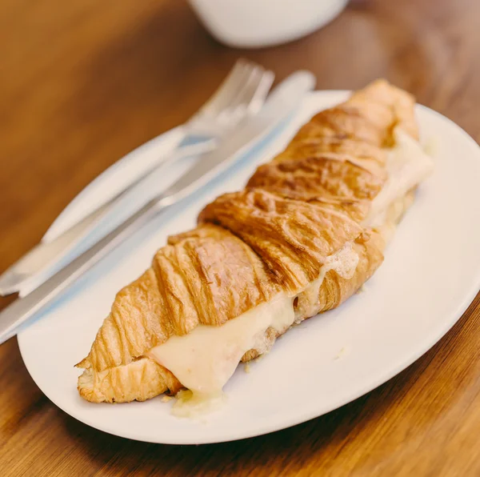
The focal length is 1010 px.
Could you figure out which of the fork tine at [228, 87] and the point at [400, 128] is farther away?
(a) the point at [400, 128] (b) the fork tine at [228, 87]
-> (b) the fork tine at [228, 87]
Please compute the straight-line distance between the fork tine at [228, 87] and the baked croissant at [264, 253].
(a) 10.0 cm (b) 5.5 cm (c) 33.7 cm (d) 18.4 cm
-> (d) 18.4 cm
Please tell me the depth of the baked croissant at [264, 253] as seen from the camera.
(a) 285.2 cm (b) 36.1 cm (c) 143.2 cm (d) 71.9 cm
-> (b) 36.1 cm
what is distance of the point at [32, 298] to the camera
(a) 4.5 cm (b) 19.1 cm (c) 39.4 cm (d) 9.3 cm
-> (c) 39.4 cm
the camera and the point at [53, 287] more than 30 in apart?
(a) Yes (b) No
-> (b) No
